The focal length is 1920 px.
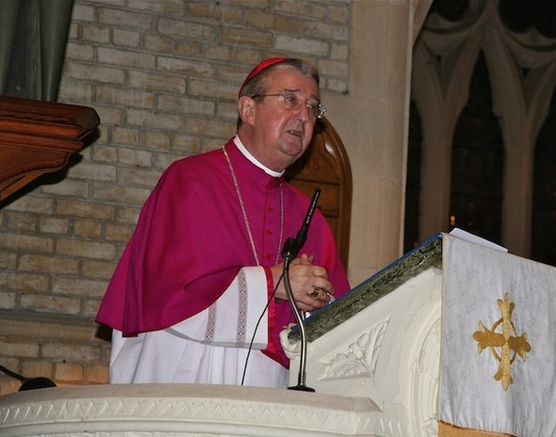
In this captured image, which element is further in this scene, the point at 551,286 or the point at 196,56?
the point at 196,56

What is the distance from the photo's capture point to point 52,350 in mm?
11512

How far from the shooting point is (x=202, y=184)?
7.48 m

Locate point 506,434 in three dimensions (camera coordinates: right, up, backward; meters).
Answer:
(0.58, -0.55, -4.89)

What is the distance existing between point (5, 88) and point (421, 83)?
9733 millimetres

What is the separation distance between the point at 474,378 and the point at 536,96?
1388 centimetres

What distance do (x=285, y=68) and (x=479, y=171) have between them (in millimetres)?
10820

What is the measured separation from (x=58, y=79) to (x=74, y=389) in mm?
4835

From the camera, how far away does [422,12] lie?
13731 millimetres

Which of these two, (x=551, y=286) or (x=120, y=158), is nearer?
(x=551, y=286)

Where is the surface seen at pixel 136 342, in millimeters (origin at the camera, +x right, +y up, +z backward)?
(-509, -448, -6917)

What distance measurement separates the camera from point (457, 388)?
15.6ft

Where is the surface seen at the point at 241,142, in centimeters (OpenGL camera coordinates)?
(-15, 32, -793)

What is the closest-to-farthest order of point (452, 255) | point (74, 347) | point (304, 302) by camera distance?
point (452, 255), point (304, 302), point (74, 347)

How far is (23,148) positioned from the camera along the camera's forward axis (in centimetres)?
567

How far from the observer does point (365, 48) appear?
43.3 ft

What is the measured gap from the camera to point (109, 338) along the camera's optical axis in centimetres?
1155

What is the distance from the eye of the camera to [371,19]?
13.3 meters

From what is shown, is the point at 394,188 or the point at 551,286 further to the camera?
the point at 394,188

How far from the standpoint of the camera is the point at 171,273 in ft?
21.9

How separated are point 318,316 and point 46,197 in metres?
6.94

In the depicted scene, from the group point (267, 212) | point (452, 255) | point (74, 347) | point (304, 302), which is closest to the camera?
point (452, 255)

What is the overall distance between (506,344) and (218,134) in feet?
25.2
